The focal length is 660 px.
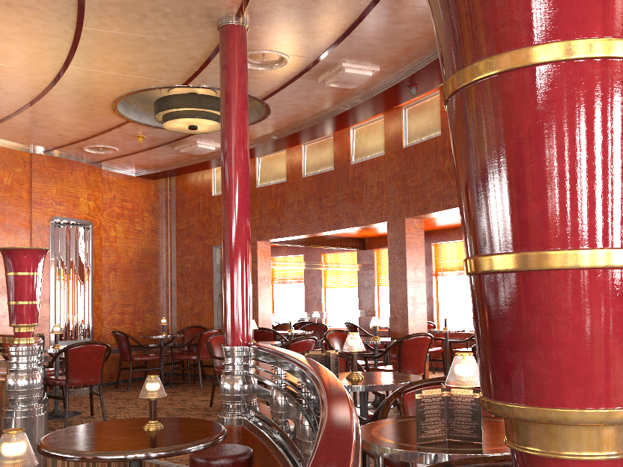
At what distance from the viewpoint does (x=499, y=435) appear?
2039 mm

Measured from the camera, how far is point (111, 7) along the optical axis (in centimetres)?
463

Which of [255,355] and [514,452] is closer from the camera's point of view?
[514,452]

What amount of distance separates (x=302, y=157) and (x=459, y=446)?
24.4ft

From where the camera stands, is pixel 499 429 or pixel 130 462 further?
pixel 130 462

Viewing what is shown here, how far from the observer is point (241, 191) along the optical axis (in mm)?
4715

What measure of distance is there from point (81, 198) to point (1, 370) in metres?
2.54

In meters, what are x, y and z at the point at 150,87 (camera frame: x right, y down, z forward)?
(-1.53, -1.38, 6.33)

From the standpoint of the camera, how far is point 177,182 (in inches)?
431

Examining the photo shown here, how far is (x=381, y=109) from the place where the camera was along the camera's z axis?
7070 mm

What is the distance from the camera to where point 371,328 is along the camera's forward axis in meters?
11.6

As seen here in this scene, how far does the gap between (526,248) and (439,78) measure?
5629mm

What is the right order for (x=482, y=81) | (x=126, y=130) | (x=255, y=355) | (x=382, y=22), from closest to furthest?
(x=482, y=81) < (x=255, y=355) < (x=382, y=22) < (x=126, y=130)

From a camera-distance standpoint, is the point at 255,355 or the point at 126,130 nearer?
the point at 255,355

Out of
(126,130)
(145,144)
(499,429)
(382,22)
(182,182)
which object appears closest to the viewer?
(499,429)

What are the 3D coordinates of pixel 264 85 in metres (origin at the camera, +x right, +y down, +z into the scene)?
(-0.44, -1.40, 6.36)

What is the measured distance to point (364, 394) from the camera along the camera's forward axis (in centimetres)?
362

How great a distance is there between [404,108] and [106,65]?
3337 mm

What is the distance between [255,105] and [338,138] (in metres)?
1.43

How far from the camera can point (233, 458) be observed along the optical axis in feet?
11.2

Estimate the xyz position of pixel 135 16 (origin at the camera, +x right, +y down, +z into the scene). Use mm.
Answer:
(-1252, -1544, 4795)

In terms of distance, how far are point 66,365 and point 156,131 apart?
2998 mm

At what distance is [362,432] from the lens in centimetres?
214
